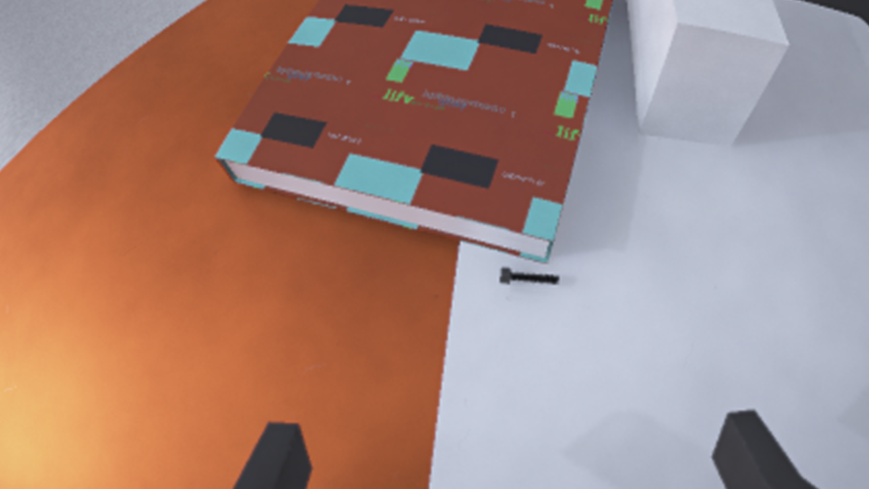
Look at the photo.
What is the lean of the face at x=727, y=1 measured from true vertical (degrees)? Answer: 90 deg
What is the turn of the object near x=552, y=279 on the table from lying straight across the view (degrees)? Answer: 8 deg
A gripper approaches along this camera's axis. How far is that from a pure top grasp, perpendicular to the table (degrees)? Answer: 26 deg
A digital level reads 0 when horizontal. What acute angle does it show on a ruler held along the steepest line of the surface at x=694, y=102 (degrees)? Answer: 90 deg
